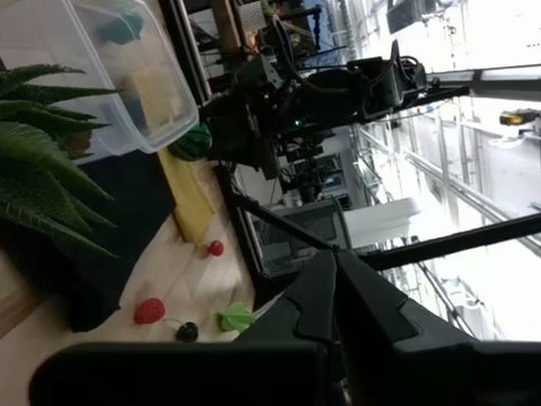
<question>Would you say the spot at (x=195, y=290) lies more than 1.1 meters from where the camera is?</question>
<answer>No</answer>
<question>depth from camera for the spot at (x=531, y=271)
Give it in metres.</question>
<answer>3.49 meters</answer>
<question>I'd like the distance from the camera to the spot at (x=55, y=220). Give it in metres.</question>
<answer>0.15 meters</answer>
<question>Give the depth of the spot at (x=126, y=47) relative to the camera. Give it in metres.</question>
<answer>0.45 meters</answer>
<question>How long would a straight line from the spot at (x=195, y=290) to the spot at (x=481, y=161) be (metres)?</question>
<answer>4.56 meters</answer>
<question>Verify: the spot at (x=481, y=161) has smaller depth from the camera than the spot at (x=230, y=37).</question>
<answer>No</answer>
